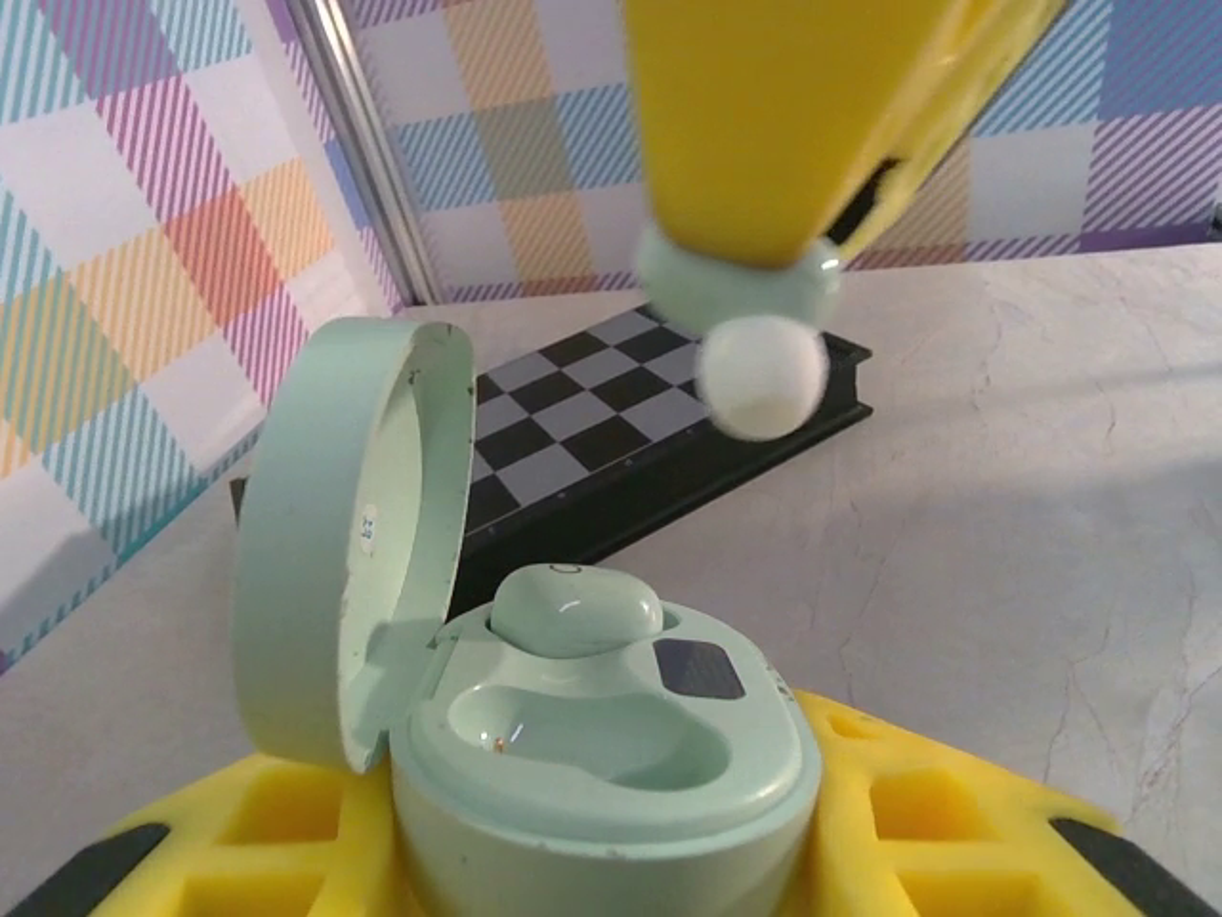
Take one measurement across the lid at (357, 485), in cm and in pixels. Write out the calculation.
True size ≈ 3.7 cm
Edge pixels: (315, 762), (383, 319)
Apparent size = √((383 - 315)² + (762 - 319)²) = 448 px
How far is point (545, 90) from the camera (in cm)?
69.0
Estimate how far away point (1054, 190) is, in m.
0.608
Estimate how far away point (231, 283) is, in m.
0.624
